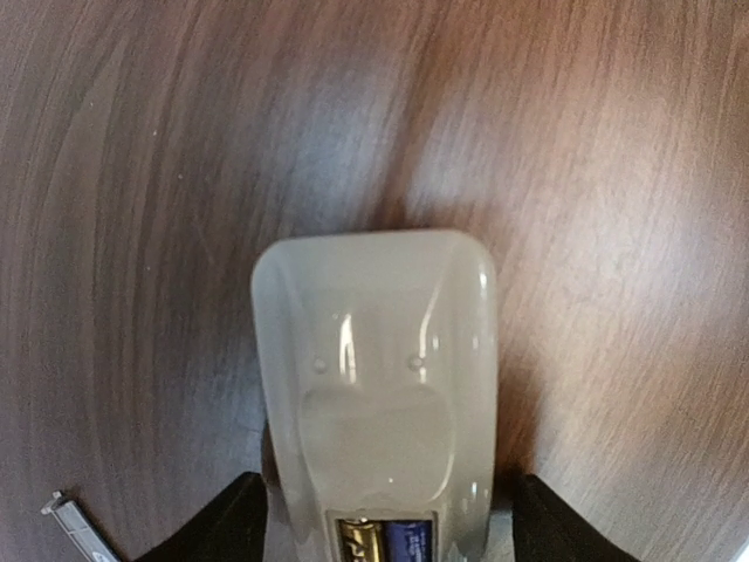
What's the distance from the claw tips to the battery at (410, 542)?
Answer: ~2.0cm
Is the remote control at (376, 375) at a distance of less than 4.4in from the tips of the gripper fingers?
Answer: Yes
